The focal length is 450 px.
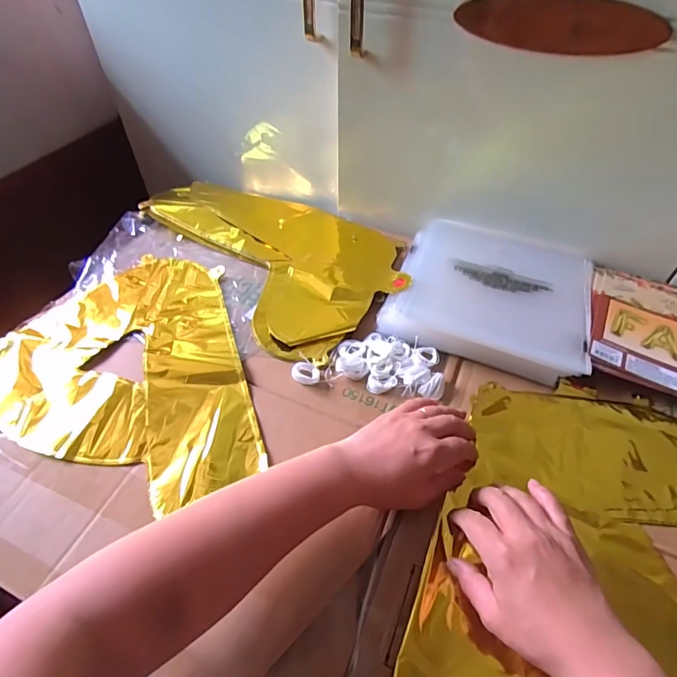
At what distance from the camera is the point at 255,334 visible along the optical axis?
20.82 inches

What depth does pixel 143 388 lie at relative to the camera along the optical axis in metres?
0.484

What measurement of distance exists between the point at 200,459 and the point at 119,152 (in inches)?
38.19

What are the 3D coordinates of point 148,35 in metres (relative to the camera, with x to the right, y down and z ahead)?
(-0.356, -0.568, 0.841)

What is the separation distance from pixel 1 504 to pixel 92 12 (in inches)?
31.54

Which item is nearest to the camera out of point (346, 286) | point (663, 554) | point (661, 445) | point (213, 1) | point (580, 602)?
point (580, 602)

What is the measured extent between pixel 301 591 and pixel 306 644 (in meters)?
0.035

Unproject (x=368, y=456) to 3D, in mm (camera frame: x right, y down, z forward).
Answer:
(25, 96, 367)

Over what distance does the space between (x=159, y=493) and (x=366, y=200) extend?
1.554 ft

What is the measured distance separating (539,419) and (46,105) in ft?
4.360

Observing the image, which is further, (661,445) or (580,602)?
(661,445)

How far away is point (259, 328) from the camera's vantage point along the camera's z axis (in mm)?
534

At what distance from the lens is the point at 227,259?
626 millimetres

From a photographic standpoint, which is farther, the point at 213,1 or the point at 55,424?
the point at 213,1

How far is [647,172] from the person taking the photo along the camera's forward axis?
57.5 cm

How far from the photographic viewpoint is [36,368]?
0.490 m

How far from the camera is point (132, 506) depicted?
40.5 centimetres

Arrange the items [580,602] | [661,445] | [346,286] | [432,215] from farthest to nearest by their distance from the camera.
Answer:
[432,215], [346,286], [661,445], [580,602]

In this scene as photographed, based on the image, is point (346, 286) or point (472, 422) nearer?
point (472, 422)

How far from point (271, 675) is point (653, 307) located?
0.555m

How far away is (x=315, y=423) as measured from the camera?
1.509 feet

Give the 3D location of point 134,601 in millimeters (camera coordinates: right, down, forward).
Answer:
(-112, 144, 245)

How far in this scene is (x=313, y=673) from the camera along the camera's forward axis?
1.094 feet
